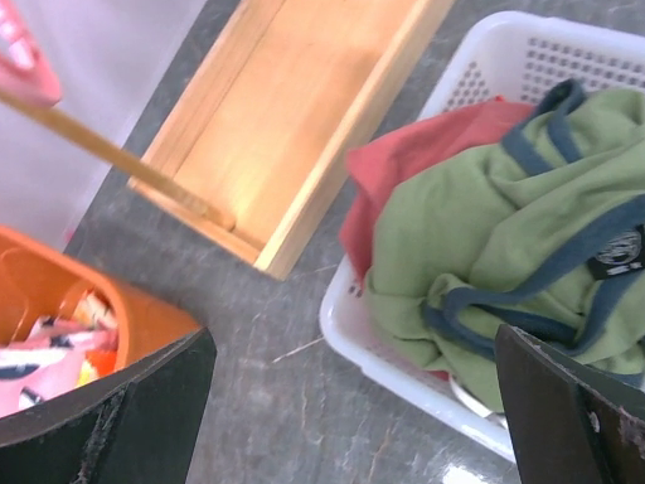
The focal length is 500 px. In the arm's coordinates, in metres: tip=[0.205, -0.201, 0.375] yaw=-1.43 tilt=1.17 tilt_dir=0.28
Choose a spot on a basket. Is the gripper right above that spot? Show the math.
Basket: pixel (515, 53)
Where the gripper would land: (461, 380)
Offset right in the picture ≈ 0.064 m
Offset up in the picture ≈ 0.304 m
Picture right, in the arm's axes = (cos(yaw), sin(yaw)) = (cos(-1.43), sin(-1.43)) = (0.140, -0.990)
Picture up, in the arm's axes = (-sin(yaw), cos(yaw)) = (0.990, 0.140)
Move = offset right × picture right + offset up × picture up = 0.064 × (0.140, -0.990) + 0.304 × (0.990, 0.140) = (0.310, -0.021) m
New position = tip + move = (0.205, -0.201) + (0.310, -0.021) = (0.515, -0.222) m
Distance to move = √(0.310² + (-0.021)²) = 0.311 m
Lined up (within 0.02 m)? 0.311 ≥ 0.02, so no
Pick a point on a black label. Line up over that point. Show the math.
Black label: pixel (626, 253)
Where the gripper would land: (461, 380)
Offset right in the picture ≈ 0.109 m
Offset up in the picture ≈ 0.066 m
Picture right, in the arm's axes = (cos(yaw), sin(yaw)) = (cos(-1.43), sin(-1.43)) = (0.140, -0.990)
Picture up, in the arm's axes = (-sin(yaw), cos(yaw)) = (0.990, 0.140)
Move = offset right × picture right + offset up × picture up = 0.109 × (0.140, -0.990) + 0.066 × (0.990, 0.140) = (0.081, -0.099) m
New position = tip + move = (0.205, -0.201) + (0.081, -0.099) = (0.286, -0.300) m
Distance to move = √(0.081² + (-0.099)²) = 0.128 m
Lined up before moving (within 0.02 m)? 0.128 ≥ 0.02, so no
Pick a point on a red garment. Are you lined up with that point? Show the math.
Red garment: pixel (422, 144)
Where the gripper would land: (461, 380)
Offset right in the picture ≈ -0.019 m
Offset up in the picture ≈ 0.195 m
Picture right, in the arm's axes = (cos(yaw), sin(yaw)) = (cos(-1.43), sin(-1.43)) = (0.140, -0.990)
Picture up, in the arm's axes = (-sin(yaw), cos(yaw)) = (0.990, 0.140)
Move = offset right × picture right + offset up × picture up = -0.019 × (0.140, -0.990) + 0.195 × (0.990, 0.140) = (0.190, 0.046) m
New position = tip + move = (0.205, -0.201) + (0.190, 0.046) = (0.395, -0.155) m
Distance to move = √(0.190² + 0.046²) = 0.195 m
Lined up (within 0.02 m)? 0.195 ≥ 0.02, so no
